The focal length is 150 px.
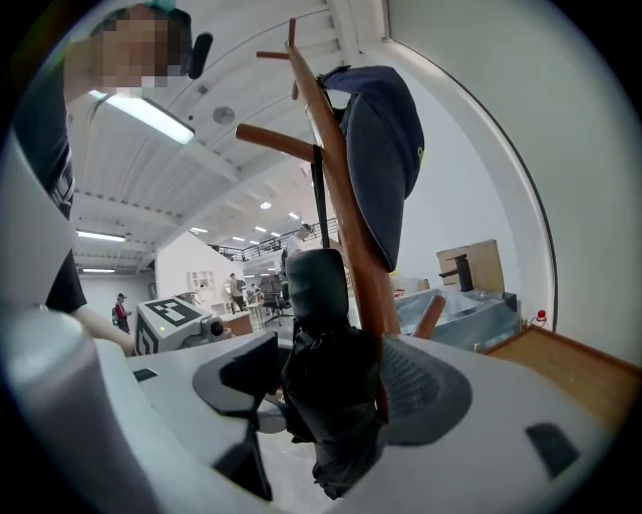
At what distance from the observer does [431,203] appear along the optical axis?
3.000ft

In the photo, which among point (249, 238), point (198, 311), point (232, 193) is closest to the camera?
point (198, 311)

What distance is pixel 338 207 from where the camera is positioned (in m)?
0.122

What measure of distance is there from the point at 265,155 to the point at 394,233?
265.7 cm

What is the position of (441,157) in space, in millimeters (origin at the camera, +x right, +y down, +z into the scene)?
(647, -549, 614)

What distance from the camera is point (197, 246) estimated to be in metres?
3.788

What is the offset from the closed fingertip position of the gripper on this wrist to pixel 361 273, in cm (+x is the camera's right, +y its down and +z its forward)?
(3.5, -4.1, 0.3)

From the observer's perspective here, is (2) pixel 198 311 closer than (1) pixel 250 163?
Yes

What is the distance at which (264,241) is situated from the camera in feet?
13.238

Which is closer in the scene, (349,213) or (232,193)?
(349,213)

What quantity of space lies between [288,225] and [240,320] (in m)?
2.716

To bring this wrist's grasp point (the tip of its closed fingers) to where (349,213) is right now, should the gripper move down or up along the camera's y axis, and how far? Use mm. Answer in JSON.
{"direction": "up", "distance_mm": 88}

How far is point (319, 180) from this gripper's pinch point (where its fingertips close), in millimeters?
129

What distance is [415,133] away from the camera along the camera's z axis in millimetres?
94

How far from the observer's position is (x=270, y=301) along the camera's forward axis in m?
3.296

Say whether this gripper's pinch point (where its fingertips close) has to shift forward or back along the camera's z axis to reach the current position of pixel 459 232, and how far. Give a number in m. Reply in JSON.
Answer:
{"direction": "forward", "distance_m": 0.568}

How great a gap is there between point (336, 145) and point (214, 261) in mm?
5279

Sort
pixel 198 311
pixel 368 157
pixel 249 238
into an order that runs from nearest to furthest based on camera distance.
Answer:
pixel 368 157 → pixel 198 311 → pixel 249 238

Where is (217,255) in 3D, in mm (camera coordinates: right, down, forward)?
(-3350, -67, 4236)

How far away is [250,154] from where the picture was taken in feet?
6.278

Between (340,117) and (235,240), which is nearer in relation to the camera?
(340,117)

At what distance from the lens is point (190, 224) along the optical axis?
8.726 feet

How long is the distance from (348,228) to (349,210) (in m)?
0.015

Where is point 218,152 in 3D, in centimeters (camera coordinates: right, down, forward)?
(-149.3, -149.9, 164.7)

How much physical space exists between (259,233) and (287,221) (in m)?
0.858

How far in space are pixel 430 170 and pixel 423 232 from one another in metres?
0.565

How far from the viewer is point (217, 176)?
6.830 feet
